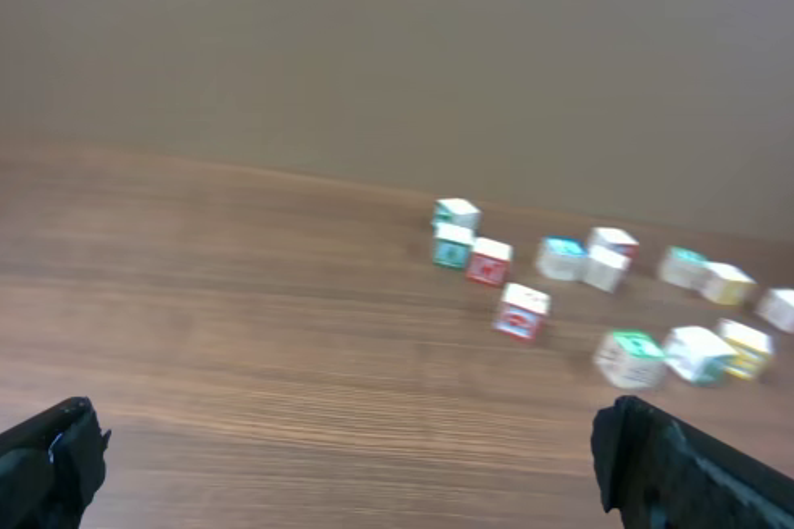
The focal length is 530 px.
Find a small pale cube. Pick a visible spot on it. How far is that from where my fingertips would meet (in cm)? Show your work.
Where the fingertips would meet: pixel (350, 425), depth ≈ 9.5 cm
Small pale cube: pixel (697, 350), depth ≈ 38.7 cm
Ahead = object depth - fingertip depth = 38.7 - 9.5 = 29.2 cm
Right of the fingertips ≈ 25.6 cm
Down from the fingertips ≈ 4.9 cm
Distance = √(ahead² + right² + down²) = √(29.2² + 25.6² + 4.9²) = 39.1 cm
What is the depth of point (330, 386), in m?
0.334
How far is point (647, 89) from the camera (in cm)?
56.9
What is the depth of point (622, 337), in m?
0.382
